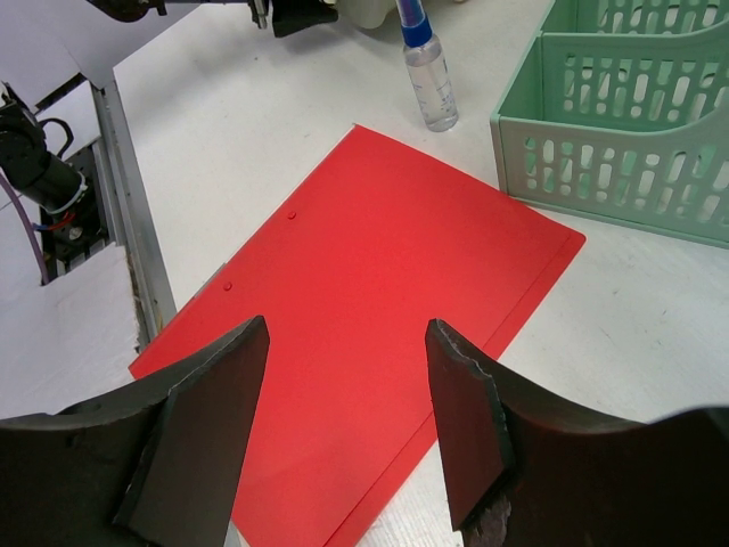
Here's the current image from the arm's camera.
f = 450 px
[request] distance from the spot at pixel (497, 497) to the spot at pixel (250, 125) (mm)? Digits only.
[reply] 535
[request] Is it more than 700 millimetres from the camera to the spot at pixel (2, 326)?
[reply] no
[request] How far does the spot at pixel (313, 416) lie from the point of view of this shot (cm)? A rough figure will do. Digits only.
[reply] 33
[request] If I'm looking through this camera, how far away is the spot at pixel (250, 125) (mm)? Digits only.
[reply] 535
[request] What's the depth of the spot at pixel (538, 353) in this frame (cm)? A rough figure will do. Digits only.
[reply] 30
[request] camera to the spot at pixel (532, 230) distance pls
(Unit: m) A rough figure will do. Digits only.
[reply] 0.34
